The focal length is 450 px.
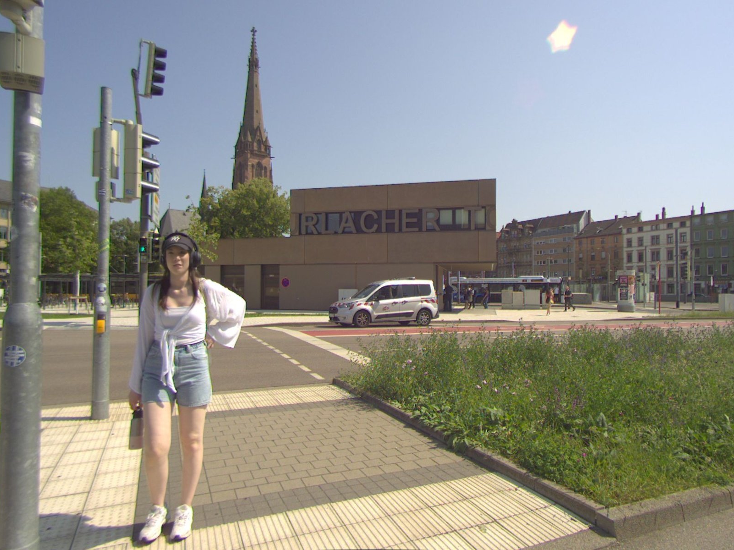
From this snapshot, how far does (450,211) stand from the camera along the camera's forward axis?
26.8 m

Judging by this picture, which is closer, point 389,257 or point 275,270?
point 389,257

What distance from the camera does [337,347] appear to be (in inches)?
404

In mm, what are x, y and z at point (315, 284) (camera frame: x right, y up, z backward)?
(-3230, -609, -28739)

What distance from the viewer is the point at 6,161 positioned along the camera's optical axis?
2179 mm

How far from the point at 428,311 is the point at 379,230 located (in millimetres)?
10608

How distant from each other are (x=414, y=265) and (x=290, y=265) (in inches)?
317

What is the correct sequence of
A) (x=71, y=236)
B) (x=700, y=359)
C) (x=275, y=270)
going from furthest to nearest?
(x=275, y=270)
(x=71, y=236)
(x=700, y=359)

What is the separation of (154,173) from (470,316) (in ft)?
49.0

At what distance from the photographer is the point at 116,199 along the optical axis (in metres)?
5.09

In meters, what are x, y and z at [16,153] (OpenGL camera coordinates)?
(-1.68, 0.56, -2.21)

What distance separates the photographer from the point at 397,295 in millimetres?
17418

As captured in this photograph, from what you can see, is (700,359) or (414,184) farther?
(414,184)

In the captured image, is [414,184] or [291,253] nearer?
[414,184]

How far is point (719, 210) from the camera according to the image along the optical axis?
21.2ft

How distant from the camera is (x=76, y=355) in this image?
345 inches

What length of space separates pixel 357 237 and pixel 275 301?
22.3 feet

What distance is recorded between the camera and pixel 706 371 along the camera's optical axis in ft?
19.8

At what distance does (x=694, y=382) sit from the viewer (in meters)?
6.06

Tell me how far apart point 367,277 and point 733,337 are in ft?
66.7

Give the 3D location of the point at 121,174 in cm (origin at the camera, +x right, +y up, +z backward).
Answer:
(-272, 107, -508)

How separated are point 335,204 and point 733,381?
24.6 meters

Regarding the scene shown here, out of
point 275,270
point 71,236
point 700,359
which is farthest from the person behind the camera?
point 275,270
